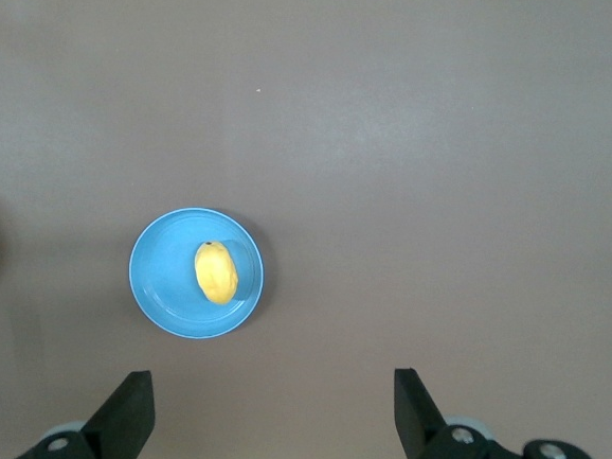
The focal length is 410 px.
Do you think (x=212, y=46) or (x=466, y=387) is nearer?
(x=212, y=46)

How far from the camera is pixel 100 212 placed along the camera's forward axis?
23.85 inches

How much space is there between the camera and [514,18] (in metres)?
0.577

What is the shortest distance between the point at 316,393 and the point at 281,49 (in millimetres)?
523

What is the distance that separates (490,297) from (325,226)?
10.96 inches

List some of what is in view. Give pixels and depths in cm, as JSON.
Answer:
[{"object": "potato", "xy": [216, 274], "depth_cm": 55.6}, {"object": "plate", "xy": [165, 280], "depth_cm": 61.5}]

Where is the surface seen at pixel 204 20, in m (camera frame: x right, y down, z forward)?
(-0.142, -0.294, 0.570)

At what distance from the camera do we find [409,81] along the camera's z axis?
1.926 ft

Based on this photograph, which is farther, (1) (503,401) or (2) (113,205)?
(1) (503,401)

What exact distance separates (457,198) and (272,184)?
0.906 feet

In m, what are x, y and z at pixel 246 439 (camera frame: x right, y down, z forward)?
(-0.097, 0.339, 0.658)

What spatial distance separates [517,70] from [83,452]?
2.194 feet

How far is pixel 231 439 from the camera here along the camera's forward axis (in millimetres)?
658

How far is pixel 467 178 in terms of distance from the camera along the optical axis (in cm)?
60.8

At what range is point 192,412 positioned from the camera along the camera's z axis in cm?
65.1

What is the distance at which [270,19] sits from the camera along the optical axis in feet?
1.876

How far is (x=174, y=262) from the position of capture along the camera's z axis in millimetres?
612
